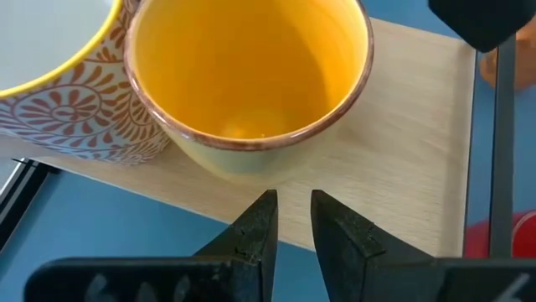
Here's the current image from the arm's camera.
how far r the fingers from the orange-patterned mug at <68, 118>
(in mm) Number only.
93
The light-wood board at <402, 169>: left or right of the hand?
right
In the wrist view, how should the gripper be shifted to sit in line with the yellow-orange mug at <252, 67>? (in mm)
20 to the left and 49 up
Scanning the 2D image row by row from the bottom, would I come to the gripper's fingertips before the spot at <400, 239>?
no
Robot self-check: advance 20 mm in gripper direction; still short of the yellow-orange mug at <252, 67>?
yes
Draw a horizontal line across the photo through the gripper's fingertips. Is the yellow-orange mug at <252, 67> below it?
no
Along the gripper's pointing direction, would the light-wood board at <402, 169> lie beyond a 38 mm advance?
yes
